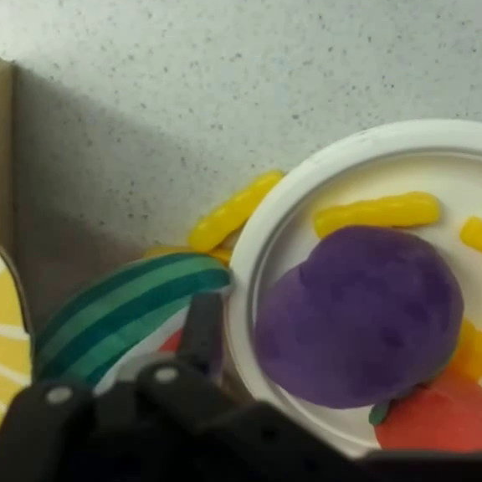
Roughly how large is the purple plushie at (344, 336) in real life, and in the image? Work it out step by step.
Actual size ≈ 8.3 cm
Edges: (285, 389), (438, 254)
Size in pixels = √((438 - 285)² + (389 - 254)²) = 204 px
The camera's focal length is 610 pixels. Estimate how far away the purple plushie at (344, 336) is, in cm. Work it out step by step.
Depth = focal length × actual size / size in pixels = 610 × 8.3 / 204 = 24.8 cm
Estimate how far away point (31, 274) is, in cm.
30.2
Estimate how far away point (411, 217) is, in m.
0.264
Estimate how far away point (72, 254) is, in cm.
29.5
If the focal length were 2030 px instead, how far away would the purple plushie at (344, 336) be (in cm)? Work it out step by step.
Depth = focal length × actual size / size in pixels = 2030 × 8.3 / 204 = 82.6 cm
